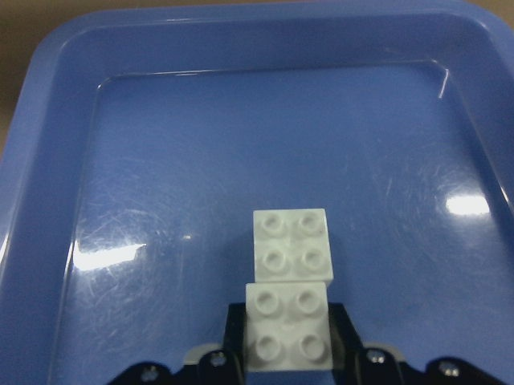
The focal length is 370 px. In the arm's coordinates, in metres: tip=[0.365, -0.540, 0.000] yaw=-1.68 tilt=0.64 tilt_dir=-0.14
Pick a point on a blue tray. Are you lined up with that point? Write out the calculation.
Blue tray: pixel (161, 160)
Where the gripper would land, going straight down: (286, 329)
Gap right in the image ≈ -0.064 m
Gap up in the image ≈ 0.088 m
Image right, in the arm's axes = (cos(yaw), sin(yaw)) = (cos(-1.68), sin(-1.68)) = (-0.109, -0.994)
Image up, in the arm's axes = (-sin(yaw), cos(yaw)) = (0.994, -0.109)
Move = gap right * image right + gap up * image up = -0.064 * (-0.109, -0.994) + 0.088 * (0.994, -0.109) = (0.094, 0.054) m
Goal = tip + move = (0.365, -0.540) + (0.094, 0.054) = (0.459, -0.486) m
Distance to move = sqrt(0.094^2 + 0.054^2) = 0.108 m
Lined up (within 0.02 m)? 0.108 >= 0.02, so no
